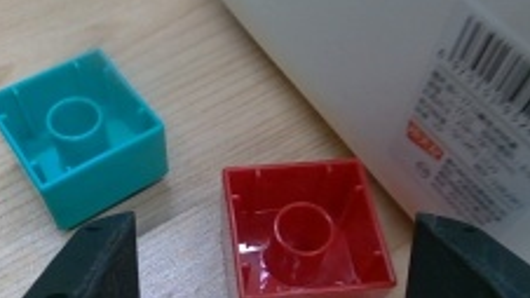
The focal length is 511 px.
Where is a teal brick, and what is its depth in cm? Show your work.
Location: (78, 137)
Opposite edges: (46, 70), (124, 199)
Span in the image = √((124 − 46)² + (199 − 70)²) = 151 px
Physical span ≈ 3.6 cm
Depth = focal length × physical span ÷ span in the image = 511 × 3.6 ÷ 151 = 12.2 cm
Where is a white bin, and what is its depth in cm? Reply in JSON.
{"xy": [479, 47], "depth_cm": 8.0}
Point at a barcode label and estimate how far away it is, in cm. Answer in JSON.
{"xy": [502, 107], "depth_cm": 8.1}
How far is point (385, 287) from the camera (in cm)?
9.0
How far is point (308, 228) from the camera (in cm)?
11.2
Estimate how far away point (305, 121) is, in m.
0.150
